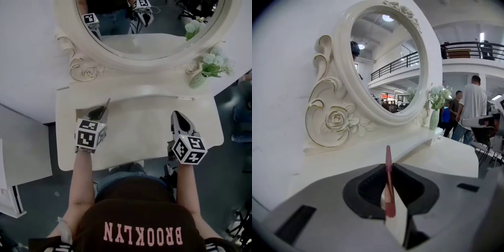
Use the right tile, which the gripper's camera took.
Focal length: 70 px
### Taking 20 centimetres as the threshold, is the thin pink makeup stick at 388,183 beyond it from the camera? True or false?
false

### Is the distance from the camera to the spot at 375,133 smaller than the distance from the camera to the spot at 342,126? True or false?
false

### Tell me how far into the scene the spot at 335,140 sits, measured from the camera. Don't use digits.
twenty centimetres

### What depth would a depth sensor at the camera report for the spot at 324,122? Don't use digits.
seventeen centimetres

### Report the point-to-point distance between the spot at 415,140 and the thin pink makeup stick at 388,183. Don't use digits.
twenty-four centimetres

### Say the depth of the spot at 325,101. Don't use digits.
seventeen centimetres

